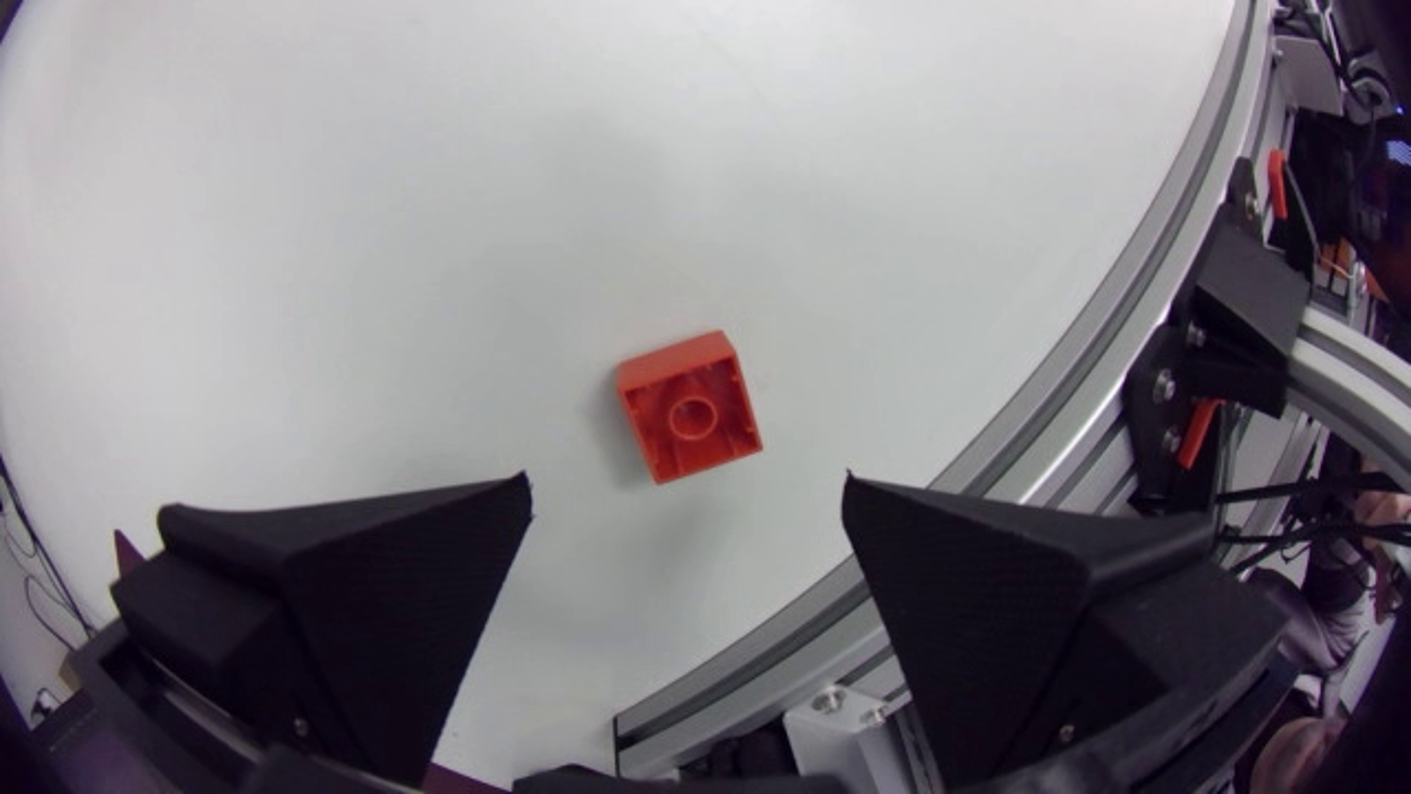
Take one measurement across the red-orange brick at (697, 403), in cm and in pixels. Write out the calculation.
Actual size ≈ 3.2 cm
Endpoints: (630, 426), (743, 389)
Size in pixels = sqrt((743 - 630)^2 + (426 - 389)^2) = 119 px
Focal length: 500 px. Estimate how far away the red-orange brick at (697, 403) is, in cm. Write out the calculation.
Distance = focal length * actual size / size in pixels = 500 * 3.2 / 119 = 13.4 cm
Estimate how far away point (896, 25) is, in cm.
12.0
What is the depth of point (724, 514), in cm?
17.2
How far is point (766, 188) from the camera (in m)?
0.14
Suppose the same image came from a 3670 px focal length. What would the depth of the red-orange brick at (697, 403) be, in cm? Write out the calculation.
Distance = focal length * actual size / size in pixels = 3670 * 3.2 / 119 = 98.7 cm
